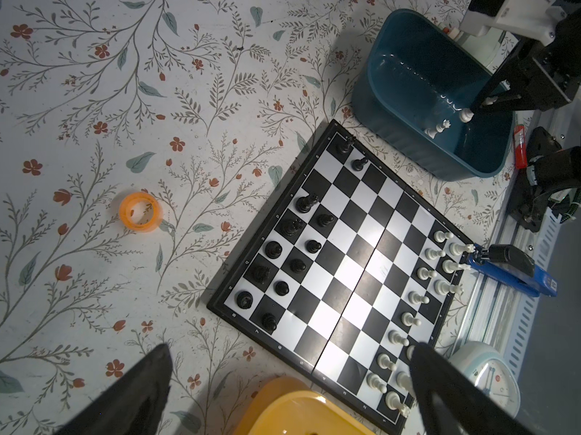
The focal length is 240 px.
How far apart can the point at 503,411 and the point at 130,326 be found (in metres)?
0.302

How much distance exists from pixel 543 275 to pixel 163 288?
1.731 ft

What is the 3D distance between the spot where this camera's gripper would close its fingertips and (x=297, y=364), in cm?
21.7

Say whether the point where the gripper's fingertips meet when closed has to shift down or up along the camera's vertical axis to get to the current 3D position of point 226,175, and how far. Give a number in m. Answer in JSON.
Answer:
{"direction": "up", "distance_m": 0.100}

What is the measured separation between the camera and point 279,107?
342 mm

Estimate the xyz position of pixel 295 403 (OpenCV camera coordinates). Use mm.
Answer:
(6, 203, 285)

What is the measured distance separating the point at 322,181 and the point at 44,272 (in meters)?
0.314

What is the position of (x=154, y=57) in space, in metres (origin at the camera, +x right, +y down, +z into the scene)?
(-0.169, -0.186, 0.306)

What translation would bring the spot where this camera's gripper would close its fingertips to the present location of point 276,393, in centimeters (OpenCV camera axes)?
(-1.3, 11.1, 14.7)

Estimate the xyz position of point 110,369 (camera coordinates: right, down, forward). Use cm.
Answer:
(-18.2, 14.4, 24.8)

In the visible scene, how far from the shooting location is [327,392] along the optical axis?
30.0 cm

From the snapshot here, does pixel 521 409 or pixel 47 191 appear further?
pixel 521 409

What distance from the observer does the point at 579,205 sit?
0.469 meters

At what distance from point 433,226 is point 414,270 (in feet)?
0.235

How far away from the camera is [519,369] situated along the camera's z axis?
0.387 meters

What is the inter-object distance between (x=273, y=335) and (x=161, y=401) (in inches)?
8.06

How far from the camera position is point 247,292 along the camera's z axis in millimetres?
273

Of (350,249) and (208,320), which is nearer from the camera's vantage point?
(208,320)

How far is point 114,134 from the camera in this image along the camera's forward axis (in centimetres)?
28.0

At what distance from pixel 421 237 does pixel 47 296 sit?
0.447 metres

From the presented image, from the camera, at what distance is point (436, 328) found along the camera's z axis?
33.8 cm

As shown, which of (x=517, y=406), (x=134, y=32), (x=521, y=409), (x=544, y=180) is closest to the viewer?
(x=134, y=32)

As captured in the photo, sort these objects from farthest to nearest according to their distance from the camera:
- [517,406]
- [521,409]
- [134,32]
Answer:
[521,409] > [517,406] > [134,32]

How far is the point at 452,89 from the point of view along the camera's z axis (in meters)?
0.412

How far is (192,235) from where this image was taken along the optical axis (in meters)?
0.287

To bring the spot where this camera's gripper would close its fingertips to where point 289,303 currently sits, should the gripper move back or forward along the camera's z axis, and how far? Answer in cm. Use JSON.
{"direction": "forward", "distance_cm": 19.5}
